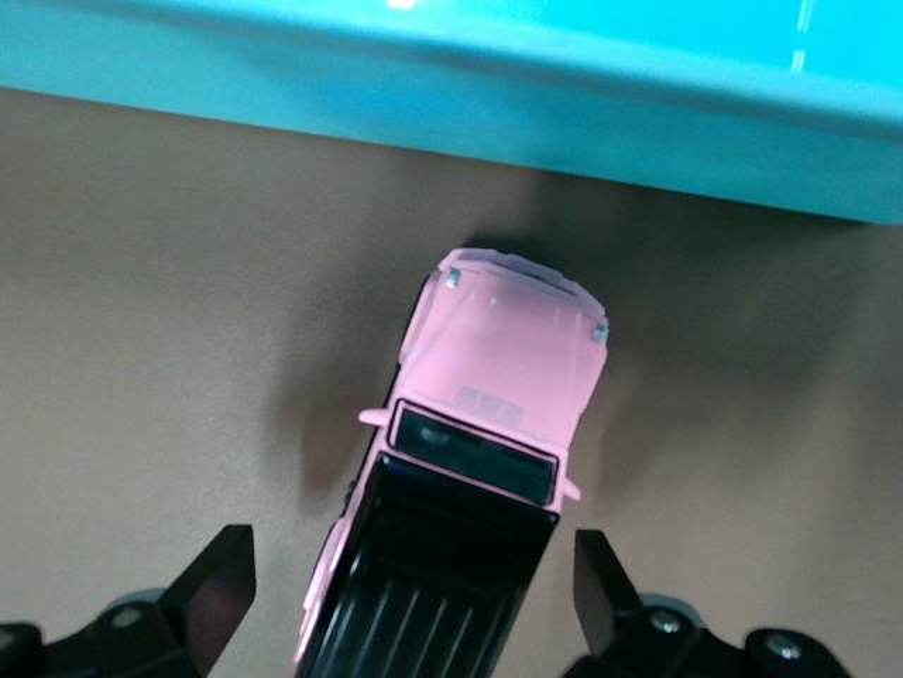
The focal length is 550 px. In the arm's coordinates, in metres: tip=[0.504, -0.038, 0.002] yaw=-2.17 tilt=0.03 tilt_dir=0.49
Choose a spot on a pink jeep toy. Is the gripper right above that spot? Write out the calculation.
Pink jeep toy: at (433, 547)
Spot straight below the gripper: (418, 540)
Error right in the picture: about 0.007 m
Error up in the picture: about 0.018 m
Picture right, in the arm's axes = (cos(yaw), sin(yaw)) = (cos(-2.17), sin(-2.17)) = (-0.564, -0.826)
Picture up, in the arm's axes = (-sin(yaw), cos(yaw)) = (0.826, -0.564)
Move = error right * picture right + error up * picture up = 0.007 * (-0.564, -0.826) + 0.018 * (0.826, -0.564) = (0.011, -0.016) m
Target = tip + move = (0.504, -0.038) + (0.011, -0.016) = (0.515, -0.054) m
Length of the move = sqrt(0.011^2 + (-0.016)^2) = 0.019 m
Lined up (within 0.02 m)? 0.019 < 0.02, so yes
